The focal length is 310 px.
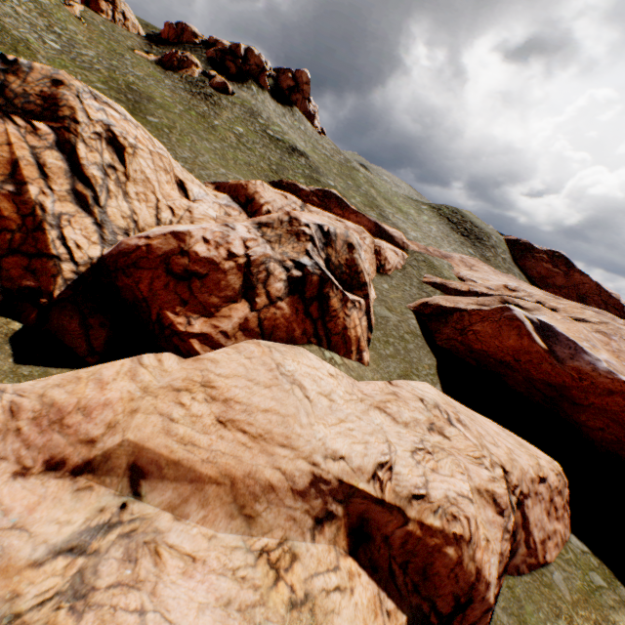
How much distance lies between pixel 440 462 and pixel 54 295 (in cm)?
1611

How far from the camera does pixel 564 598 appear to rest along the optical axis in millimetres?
13312

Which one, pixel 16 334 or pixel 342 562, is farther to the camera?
pixel 16 334

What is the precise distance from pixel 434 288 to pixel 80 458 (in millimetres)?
31925

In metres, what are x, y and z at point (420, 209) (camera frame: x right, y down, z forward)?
(20.90, -19.96, 60.53)

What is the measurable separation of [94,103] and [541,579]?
3089 cm

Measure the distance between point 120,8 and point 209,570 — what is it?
7573 centimetres

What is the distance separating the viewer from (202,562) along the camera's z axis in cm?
765

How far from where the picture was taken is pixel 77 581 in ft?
21.2

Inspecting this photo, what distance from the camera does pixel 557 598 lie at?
13.2 metres

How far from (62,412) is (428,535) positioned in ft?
37.7

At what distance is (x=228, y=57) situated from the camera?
53500 mm

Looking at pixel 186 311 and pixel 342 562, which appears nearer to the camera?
pixel 342 562

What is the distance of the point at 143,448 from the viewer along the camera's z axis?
9.08 metres

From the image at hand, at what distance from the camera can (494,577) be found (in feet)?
32.8

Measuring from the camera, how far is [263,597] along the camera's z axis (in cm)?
732

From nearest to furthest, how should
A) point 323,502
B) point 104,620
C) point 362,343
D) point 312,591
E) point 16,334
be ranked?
point 104,620 < point 312,591 < point 323,502 < point 16,334 < point 362,343

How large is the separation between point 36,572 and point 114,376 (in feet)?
18.0

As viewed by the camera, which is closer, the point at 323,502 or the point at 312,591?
the point at 312,591

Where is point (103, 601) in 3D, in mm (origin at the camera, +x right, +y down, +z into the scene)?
(-4231, 5829, 6312)

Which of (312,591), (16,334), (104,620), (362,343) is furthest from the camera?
(362,343)

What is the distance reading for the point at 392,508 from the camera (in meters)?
9.62

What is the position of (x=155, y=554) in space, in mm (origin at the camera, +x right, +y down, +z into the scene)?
(-3740, 5768, 7457)
